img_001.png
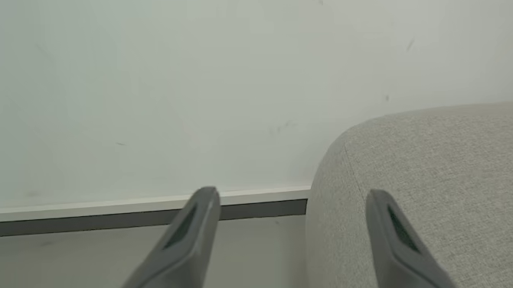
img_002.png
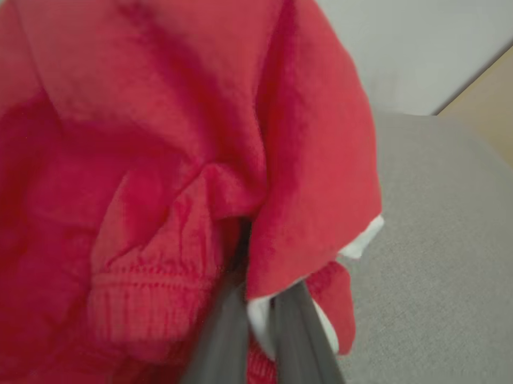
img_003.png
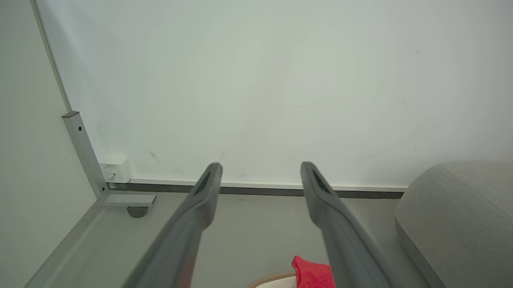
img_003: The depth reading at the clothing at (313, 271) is 17 in.
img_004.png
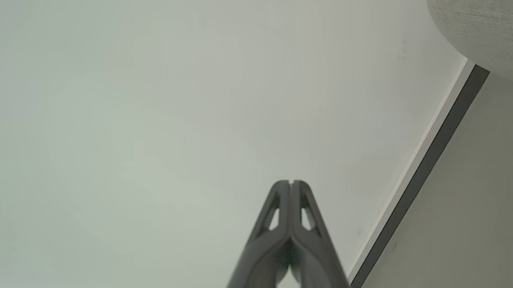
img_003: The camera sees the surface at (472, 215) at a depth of 16 in.
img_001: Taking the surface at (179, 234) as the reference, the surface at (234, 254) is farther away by 24 in.
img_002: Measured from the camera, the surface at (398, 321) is 7 in away.
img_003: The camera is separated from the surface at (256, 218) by 30 in.
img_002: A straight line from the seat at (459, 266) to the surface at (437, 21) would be 21 in long.
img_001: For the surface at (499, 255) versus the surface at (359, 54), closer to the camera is the surface at (499, 255).
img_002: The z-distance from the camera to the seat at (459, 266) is 9 in.
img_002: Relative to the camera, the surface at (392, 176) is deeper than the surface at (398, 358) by 5 in.
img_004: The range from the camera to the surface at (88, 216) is 32 in.
